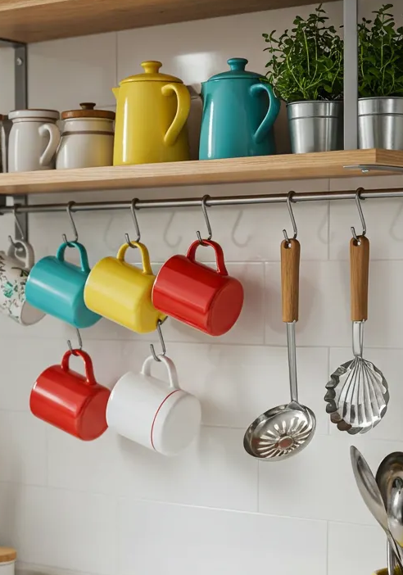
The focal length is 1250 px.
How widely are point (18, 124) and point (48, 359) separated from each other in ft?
1.41

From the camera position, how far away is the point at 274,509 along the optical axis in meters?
1.89

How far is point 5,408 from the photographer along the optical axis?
2.24m

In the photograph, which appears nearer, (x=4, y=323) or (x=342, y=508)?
(x=342, y=508)

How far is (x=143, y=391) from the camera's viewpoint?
1.93 metres

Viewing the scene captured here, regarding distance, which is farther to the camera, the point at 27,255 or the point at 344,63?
the point at 27,255

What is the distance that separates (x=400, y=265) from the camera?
5.83 feet

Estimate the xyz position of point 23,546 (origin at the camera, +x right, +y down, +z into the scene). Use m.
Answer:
(-0.32, 0.46, 2.21)

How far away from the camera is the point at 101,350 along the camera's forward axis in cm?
211

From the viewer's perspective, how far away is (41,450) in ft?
7.18

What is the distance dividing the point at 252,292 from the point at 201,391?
0.18m

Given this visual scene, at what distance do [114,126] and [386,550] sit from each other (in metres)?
0.75

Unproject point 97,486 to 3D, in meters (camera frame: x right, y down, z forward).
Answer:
(-0.18, 0.34, 2.11)

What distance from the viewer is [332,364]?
1.84 m

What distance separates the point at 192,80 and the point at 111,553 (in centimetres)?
79

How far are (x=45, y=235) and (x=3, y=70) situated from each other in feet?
1.00

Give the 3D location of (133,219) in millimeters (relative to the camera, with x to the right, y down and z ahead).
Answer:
(-112, -111, 2063)

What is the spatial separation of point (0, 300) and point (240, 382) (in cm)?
45

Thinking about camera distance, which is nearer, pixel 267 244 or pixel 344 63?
pixel 344 63

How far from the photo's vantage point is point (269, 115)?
1.71 meters

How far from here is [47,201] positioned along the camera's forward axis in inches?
85.6
